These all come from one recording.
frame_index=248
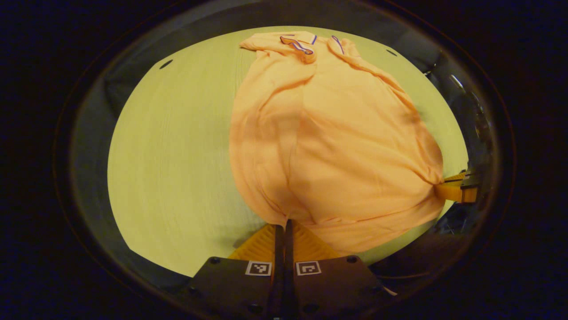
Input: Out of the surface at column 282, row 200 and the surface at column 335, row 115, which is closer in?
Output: the surface at column 282, row 200
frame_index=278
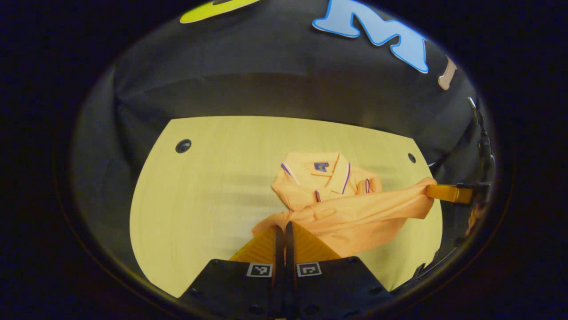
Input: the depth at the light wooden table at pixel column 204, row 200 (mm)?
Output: around 306 millimetres
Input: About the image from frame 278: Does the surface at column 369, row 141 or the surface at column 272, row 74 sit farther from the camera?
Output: the surface at column 369, row 141
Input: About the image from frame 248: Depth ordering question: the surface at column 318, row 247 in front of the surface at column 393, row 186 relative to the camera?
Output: yes
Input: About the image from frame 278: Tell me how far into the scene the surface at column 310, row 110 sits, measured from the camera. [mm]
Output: around 453 millimetres
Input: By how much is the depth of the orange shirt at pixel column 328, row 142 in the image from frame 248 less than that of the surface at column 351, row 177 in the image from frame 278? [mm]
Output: 208 millimetres
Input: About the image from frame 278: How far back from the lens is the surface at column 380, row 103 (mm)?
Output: around 377 millimetres
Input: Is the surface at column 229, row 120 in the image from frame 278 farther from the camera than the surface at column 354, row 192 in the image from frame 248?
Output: yes
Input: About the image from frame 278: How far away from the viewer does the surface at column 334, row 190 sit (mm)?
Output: around 338 millimetres
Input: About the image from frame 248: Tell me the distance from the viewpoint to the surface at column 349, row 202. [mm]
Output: around 141 millimetres
